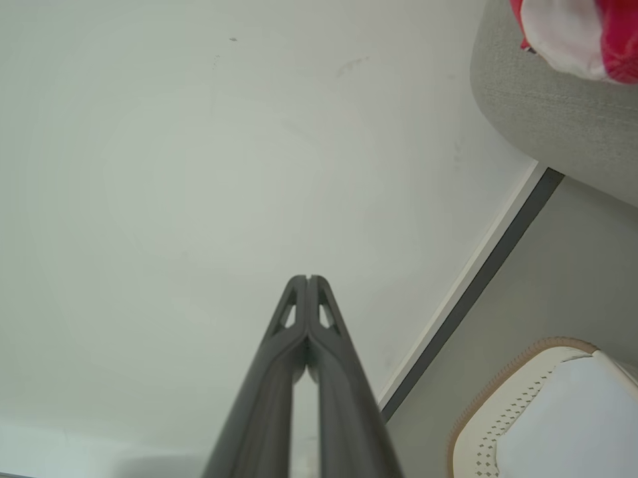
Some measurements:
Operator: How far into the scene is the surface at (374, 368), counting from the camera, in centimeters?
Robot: 75.0 centimeters
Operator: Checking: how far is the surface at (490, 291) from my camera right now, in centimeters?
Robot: 67.6 centimeters
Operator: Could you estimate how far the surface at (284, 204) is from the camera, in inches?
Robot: 22.2 inches
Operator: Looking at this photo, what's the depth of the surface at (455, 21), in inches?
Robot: 18.3 inches
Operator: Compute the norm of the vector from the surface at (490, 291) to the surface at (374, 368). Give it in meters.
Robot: 0.311 meters
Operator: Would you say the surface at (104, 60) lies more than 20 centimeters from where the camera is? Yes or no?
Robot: yes
